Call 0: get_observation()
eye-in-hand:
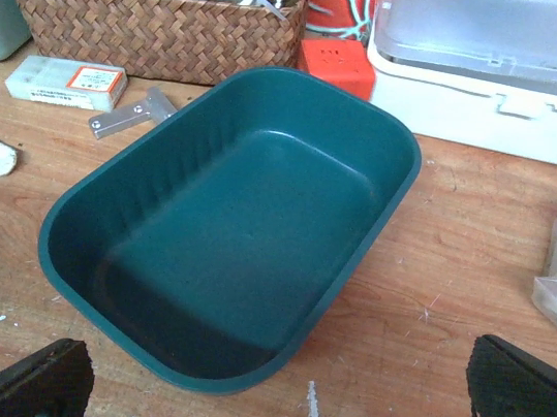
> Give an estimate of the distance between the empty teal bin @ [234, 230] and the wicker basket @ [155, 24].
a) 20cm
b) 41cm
a) 20cm
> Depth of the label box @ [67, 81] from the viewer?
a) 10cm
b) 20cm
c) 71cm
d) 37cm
d) 37cm
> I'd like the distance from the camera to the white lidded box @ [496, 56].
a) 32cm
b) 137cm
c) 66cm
a) 32cm
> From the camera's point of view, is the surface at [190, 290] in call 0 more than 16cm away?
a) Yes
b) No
a) Yes
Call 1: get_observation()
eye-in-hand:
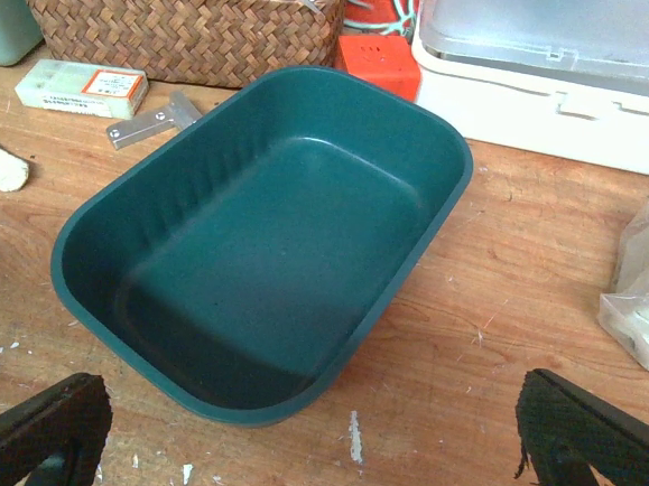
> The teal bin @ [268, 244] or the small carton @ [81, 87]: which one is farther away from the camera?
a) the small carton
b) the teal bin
a) the small carton
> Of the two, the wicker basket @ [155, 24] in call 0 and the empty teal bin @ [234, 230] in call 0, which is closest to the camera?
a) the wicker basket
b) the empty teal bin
b) the empty teal bin
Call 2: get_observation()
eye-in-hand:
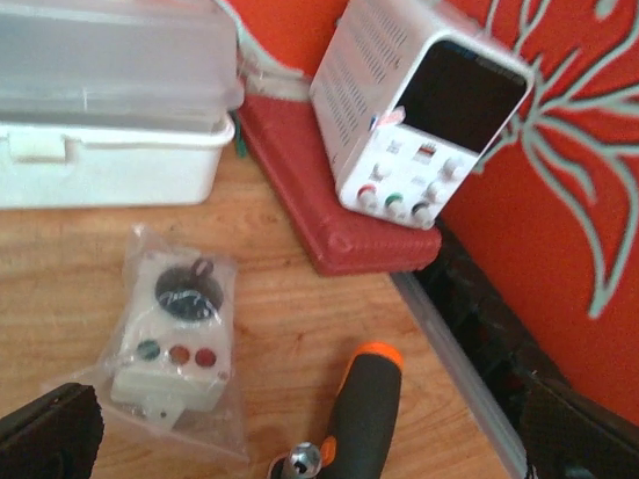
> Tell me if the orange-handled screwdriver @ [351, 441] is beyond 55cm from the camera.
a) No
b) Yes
a) No
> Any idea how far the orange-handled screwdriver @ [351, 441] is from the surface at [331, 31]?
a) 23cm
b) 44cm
b) 44cm
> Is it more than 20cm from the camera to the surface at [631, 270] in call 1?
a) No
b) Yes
b) Yes
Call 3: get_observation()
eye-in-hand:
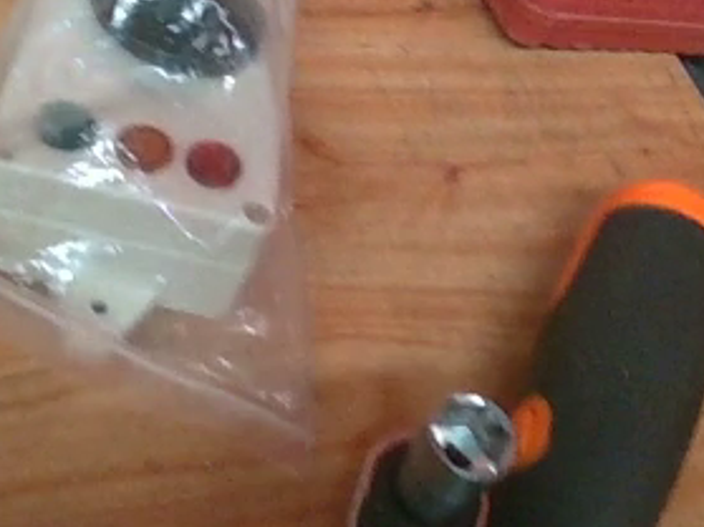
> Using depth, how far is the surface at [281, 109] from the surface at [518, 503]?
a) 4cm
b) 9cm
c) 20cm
b) 9cm
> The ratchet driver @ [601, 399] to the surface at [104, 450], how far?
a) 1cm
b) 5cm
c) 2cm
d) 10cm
d) 10cm
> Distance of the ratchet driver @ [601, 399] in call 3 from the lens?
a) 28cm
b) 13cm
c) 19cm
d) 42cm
c) 19cm
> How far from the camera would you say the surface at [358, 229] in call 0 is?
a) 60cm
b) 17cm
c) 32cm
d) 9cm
c) 32cm
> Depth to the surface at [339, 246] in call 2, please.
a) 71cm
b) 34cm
b) 34cm
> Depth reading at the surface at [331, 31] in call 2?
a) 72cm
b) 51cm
b) 51cm
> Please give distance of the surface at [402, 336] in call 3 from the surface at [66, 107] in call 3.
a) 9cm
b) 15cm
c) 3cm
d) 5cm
a) 9cm
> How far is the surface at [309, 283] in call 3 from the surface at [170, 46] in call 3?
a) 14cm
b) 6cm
b) 6cm
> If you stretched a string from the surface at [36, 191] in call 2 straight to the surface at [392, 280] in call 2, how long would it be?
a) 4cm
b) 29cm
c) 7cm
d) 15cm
b) 29cm
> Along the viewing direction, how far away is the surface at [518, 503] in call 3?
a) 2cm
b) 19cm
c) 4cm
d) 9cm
b) 19cm
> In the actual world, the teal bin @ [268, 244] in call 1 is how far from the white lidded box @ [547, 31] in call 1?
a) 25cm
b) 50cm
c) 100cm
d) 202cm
a) 25cm
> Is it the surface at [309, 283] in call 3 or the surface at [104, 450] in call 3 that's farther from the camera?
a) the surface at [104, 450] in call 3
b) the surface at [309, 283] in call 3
b) the surface at [309, 283] in call 3
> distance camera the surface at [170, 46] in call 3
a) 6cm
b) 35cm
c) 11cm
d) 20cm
d) 20cm
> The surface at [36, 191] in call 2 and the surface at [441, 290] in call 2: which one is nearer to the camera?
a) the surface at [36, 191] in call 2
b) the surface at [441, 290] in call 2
a) the surface at [36, 191] in call 2
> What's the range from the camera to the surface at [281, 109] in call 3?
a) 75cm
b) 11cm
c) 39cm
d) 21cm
d) 21cm
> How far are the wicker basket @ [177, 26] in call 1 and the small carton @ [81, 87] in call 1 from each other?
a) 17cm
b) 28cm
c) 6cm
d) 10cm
d) 10cm
